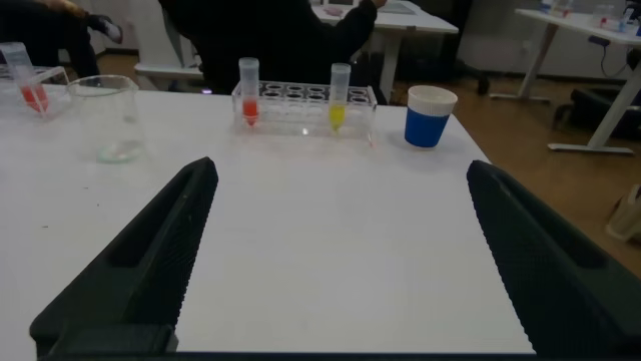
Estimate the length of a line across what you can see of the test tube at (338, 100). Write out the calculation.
True span ~ 11.4 cm
Endpoints: (336, 131), (341, 63)
Apparent span = sqrt((341 - 336)**2 + (131 - 63)**2) = 68 px
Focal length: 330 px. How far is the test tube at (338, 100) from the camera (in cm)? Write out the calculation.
Depth = focal length * true span / apparent span = 330 * 11.4 / 68 = 55.3 cm
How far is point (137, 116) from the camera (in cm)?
48.0
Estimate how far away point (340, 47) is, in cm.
105.7
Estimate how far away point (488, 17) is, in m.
3.053
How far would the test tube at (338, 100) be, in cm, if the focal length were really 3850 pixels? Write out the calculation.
Depth = focal length * true span / apparent span = 3850 * 11.4 / 68 = 645.4 cm
